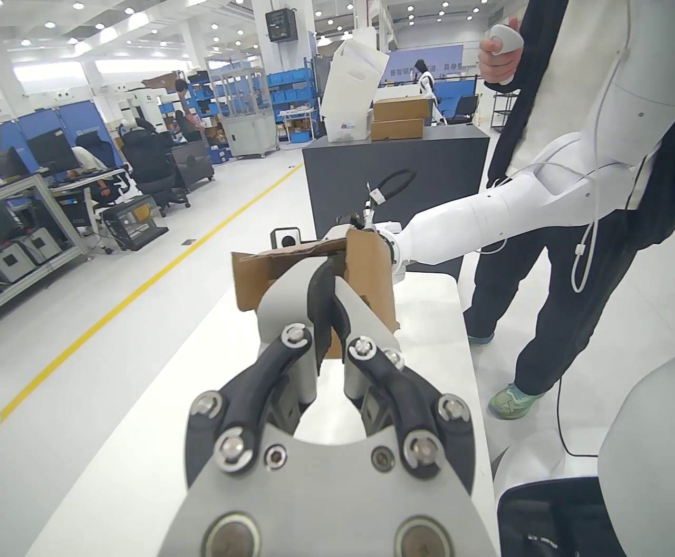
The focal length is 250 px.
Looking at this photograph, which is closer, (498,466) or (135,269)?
(498,466)

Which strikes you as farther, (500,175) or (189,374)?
(500,175)

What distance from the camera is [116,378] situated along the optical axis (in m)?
1.288

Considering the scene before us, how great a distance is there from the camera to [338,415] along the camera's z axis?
0.400m

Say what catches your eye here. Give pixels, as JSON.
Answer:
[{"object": "carton", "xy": [370, 269]}]

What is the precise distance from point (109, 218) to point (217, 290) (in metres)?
1.575

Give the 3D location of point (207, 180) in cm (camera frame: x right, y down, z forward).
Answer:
(-220.2, -182.7, 450.1)

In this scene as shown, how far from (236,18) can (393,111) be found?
737.7cm

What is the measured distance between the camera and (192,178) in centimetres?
391.7

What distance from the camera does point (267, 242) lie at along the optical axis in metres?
2.339

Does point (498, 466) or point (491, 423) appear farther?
point (491, 423)

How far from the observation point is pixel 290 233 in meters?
0.312

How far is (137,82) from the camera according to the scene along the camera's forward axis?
191.06 inches

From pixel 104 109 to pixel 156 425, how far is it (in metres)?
7.041

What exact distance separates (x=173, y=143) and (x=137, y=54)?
12.673ft

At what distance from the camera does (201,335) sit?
57.5cm

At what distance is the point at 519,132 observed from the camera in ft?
2.062

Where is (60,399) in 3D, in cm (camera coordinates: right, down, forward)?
(-141.9, 62.4, 121.2)
